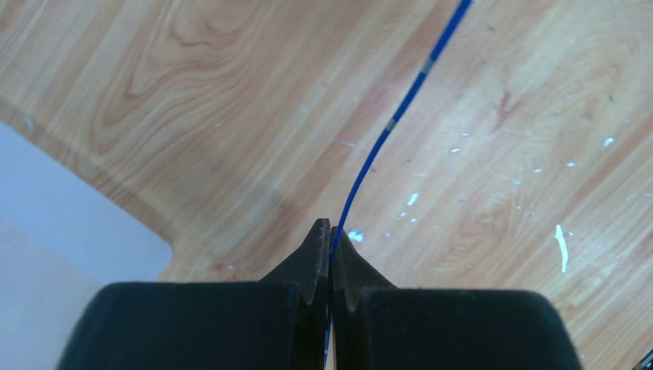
| distance from camera to the surface at (68,336) | 205 mm. |
| camera-to-surface at (29,137) distance | 181 mm. |
| the surface at (180,92) camera depth | 182 mm. |
| distance between the surface at (89,171) and the surface at (628,181) | 327 mm. |
| the surface at (89,171) distance from lens | 187 mm. |
